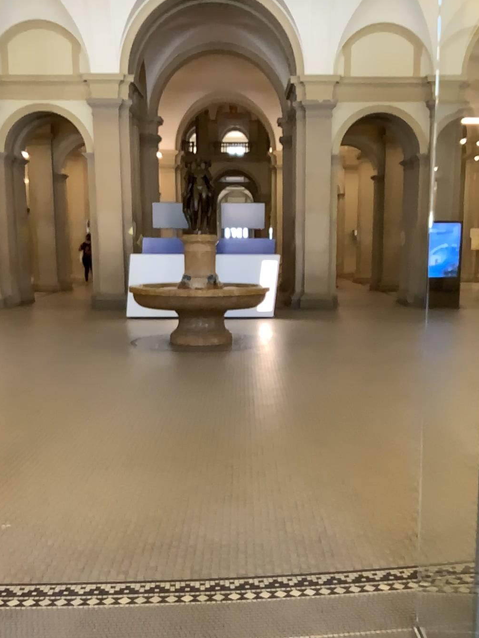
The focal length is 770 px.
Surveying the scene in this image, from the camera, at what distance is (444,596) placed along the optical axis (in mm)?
2985

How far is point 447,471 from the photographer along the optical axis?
4.60 meters

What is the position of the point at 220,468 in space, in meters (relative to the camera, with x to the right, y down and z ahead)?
(-0.12, 0.93, 4.71)

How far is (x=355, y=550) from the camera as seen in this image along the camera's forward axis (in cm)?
345

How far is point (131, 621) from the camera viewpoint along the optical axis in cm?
282

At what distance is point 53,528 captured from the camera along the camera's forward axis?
373 centimetres

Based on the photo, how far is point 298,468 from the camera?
4.69 m

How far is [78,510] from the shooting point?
13.0 ft

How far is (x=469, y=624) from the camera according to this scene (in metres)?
2.74

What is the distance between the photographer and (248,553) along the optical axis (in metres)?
3.42
